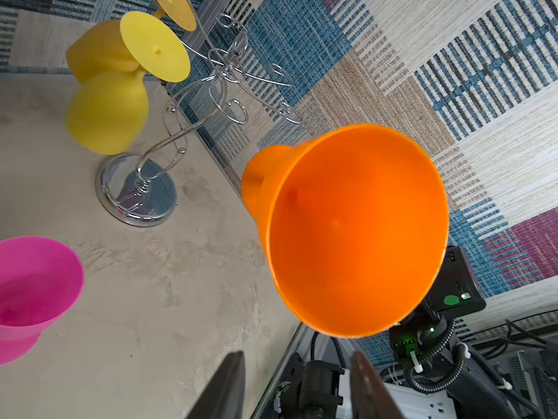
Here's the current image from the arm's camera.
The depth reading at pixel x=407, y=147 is 12.2 cm.
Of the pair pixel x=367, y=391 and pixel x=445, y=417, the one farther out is pixel x=445, y=417.
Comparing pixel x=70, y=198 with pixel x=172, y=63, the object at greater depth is pixel x=70, y=198.
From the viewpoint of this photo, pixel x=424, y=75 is 54.5 cm away.
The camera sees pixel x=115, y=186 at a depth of 55.5 cm.
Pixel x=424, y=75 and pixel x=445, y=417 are 56.3 cm apart.
